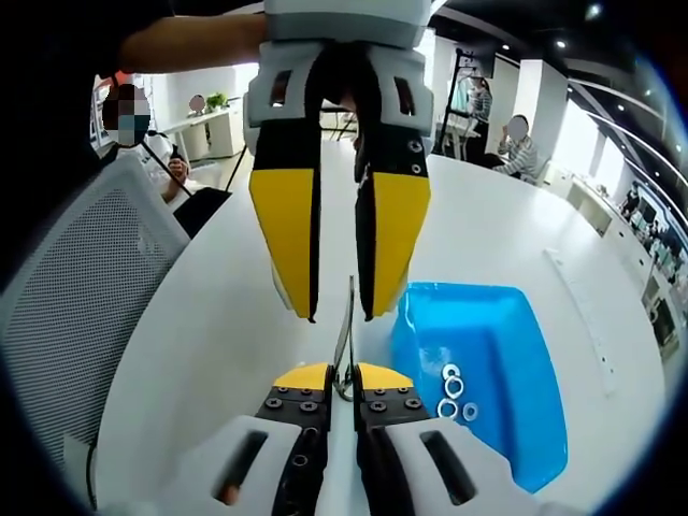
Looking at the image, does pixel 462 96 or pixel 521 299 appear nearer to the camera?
pixel 521 299

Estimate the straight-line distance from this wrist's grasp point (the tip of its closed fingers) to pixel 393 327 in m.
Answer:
0.060

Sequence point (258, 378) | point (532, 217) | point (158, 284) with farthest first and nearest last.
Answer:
point (532, 217) > point (158, 284) > point (258, 378)

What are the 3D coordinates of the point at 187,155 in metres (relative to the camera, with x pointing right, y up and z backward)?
(-2.449, 1.668, -2.604)

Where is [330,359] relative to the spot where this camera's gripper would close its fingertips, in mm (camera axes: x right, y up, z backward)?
(-16, -13, -39)

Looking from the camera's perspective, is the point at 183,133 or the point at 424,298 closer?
the point at 424,298

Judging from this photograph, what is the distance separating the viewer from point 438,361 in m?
0.163

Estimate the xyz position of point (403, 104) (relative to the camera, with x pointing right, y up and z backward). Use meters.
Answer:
(0.023, 0.063, -0.073)

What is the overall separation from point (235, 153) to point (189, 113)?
1.410m

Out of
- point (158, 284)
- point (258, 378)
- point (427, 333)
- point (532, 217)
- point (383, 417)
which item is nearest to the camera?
point (383, 417)

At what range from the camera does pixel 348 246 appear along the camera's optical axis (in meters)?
0.264

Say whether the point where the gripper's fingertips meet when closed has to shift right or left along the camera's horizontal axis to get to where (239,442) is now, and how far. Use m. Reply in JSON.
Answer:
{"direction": "left", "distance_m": 0.034}

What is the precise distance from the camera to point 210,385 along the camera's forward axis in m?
0.135

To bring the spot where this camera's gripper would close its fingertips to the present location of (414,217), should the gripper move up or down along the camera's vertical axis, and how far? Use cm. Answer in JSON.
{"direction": "up", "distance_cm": 7.6}

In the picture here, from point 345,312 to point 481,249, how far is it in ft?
0.714

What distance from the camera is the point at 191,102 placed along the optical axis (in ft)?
7.897

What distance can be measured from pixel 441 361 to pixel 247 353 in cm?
15.7

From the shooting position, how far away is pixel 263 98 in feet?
0.215

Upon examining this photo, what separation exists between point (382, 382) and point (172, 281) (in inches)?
9.59

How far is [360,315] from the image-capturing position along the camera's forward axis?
19.7cm

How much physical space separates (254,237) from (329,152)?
38.5cm

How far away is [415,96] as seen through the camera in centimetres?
7.3

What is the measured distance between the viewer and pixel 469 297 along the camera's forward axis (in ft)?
0.525

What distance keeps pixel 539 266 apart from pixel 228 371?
0.427 meters

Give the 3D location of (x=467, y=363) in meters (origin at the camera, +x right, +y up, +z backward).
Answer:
(0.103, -0.086, -0.160)

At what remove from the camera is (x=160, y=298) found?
18.5 centimetres

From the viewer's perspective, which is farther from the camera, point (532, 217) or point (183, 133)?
point (183, 133)
